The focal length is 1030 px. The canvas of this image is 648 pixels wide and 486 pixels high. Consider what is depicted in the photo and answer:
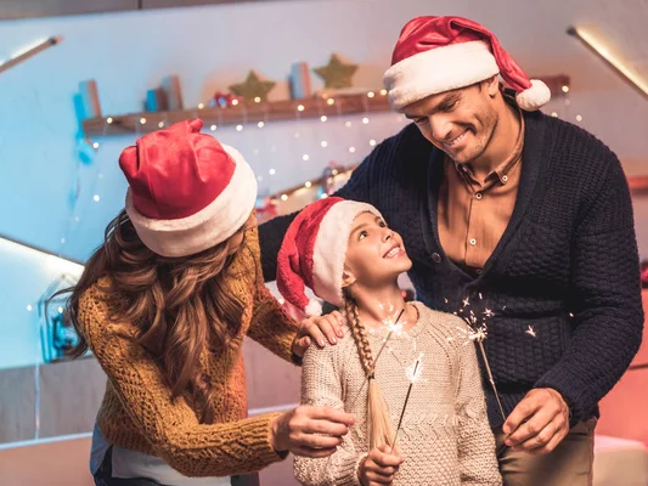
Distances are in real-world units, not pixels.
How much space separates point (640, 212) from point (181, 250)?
11.0ft

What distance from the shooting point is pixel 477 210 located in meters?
2.15

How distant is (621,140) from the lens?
4.83 metres

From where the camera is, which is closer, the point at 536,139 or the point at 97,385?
the point at 536,139

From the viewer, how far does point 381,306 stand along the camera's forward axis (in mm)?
2055

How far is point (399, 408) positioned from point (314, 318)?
263 millimetres

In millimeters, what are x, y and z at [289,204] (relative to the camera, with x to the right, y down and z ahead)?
(-148, -167, 4494)

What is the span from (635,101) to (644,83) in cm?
13

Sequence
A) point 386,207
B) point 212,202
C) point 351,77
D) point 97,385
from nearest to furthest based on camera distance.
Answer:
1. point 212,202
2. point 386,207
3. point 97,385
4. point 351,77

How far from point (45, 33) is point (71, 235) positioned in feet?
2.93

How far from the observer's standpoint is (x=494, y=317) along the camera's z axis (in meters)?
2.13

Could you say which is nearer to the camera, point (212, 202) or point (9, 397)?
point (212, 202)

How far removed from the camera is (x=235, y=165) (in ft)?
6.53

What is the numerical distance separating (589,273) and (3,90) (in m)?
3.21

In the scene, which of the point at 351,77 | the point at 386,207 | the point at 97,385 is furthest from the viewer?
the point at 351,77

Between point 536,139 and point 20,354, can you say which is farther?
point 20,354

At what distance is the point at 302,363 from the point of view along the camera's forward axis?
6.77 feet

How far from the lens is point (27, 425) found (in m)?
4.04

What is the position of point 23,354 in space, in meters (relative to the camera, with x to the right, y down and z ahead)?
(-1.28, 0.47, 4.42)

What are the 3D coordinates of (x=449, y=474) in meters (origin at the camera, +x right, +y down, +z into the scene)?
(0.23, 0.42, 1.89)

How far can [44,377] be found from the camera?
4.00 m

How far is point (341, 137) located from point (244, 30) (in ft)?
2.11

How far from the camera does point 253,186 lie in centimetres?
199
